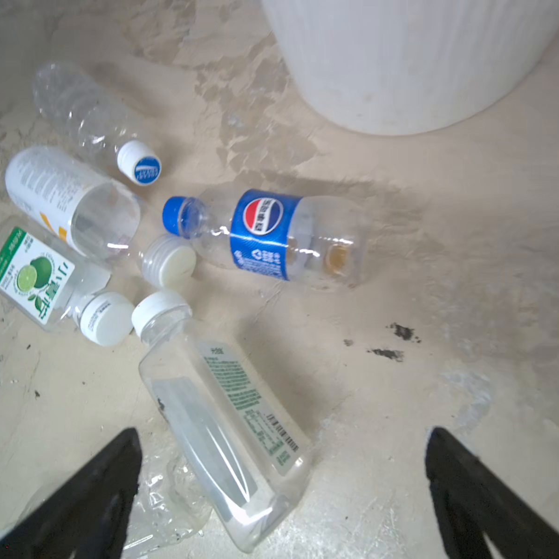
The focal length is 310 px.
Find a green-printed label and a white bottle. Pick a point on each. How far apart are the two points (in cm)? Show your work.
Green-printed label: at (29, 270), depth ≈ 28.0 cm
White bottle: at (107, 131), depth ≈ 27.7 cm
Gap in the image plane ≈ 13.5 cm
Depth gap = 28.0 − 27.7 = 0.3 cm
Total distance = √(gap in the image plane² + depth gap²) = √(13.5² + 0.3²) = 13.5 cm
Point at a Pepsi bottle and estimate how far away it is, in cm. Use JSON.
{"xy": [277, 235], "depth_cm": 20.0}
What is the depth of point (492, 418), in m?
0.198
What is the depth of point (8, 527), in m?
0.273
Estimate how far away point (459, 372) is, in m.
0.208
